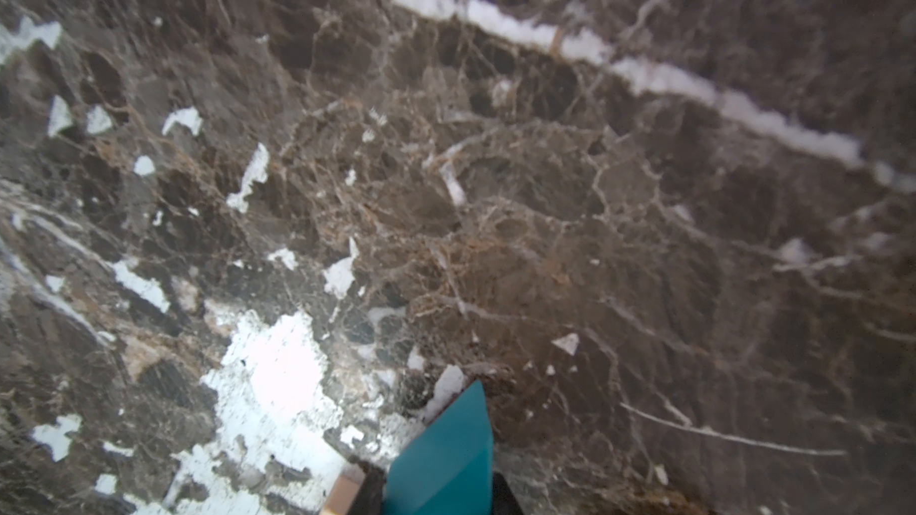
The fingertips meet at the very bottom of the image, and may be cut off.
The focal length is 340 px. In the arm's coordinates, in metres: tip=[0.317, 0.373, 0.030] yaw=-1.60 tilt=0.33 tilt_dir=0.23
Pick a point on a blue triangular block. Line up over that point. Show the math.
Blue triangular block: at (443, 457)
Spot straight below the gripper: (433, 494)
Error right in the picture ≈ 0.003 m
Error up in the picture ≈ 0.013 m
Picture right, in the arm's axes = (cos(yaw), sin(yaw)) = (cos(-1.60), sin(-1.60)) = (-0.029, -1.000)
Picture up, in the arm's axes = (-sin(yaw), cos(yaw)) = (1.000, -0.029)
Move = error right × picture right + error up × picture up = 0.003 × (-0.029, -1.000) + 0.013 × (1.000, -0.029) = (0.013, -0.003) m
Goal = tip + move = (0.317, 0.373) + (0.013, -0.003) = (0.330, 0.370) m
Length of the move = √(0.013² + (-0.003)²) = 0.013 m
Lined up before moving (within 0.02 m)? 0.013 < 0.02, so yes
